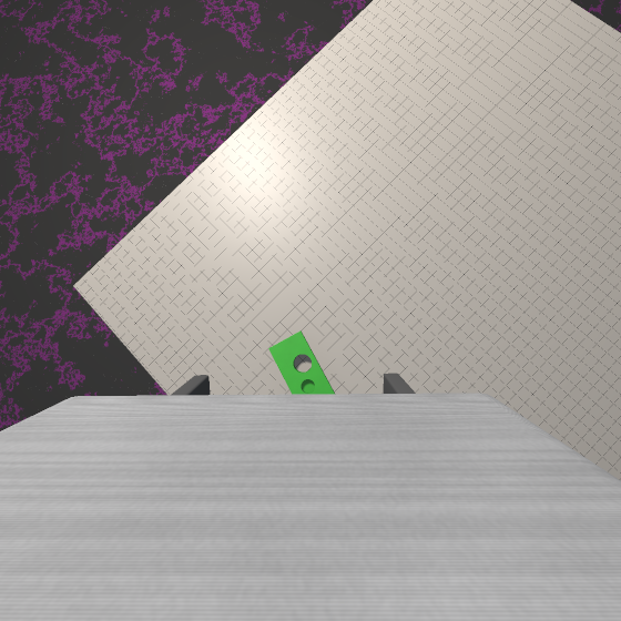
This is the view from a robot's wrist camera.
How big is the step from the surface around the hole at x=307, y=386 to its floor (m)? 0.009m
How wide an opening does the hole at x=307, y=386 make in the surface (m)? 0.025m
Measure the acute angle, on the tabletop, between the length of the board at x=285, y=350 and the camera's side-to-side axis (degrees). 61°
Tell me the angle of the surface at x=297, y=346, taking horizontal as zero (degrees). 0°
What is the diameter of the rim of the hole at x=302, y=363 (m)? 0.033m
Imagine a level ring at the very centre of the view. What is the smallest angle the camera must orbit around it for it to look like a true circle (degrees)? 8°
